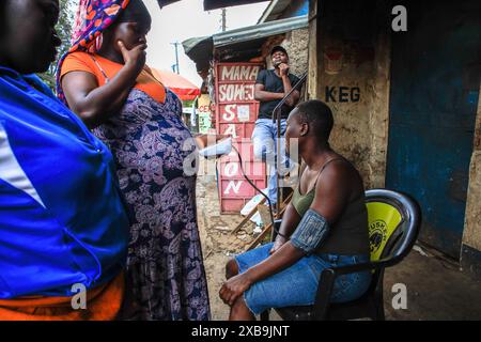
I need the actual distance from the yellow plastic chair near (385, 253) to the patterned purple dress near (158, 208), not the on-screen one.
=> 88.3 cm
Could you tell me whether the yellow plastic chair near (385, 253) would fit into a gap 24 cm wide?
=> no
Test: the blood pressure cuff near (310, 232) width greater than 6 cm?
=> yes
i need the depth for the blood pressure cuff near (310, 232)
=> 169.7 cm
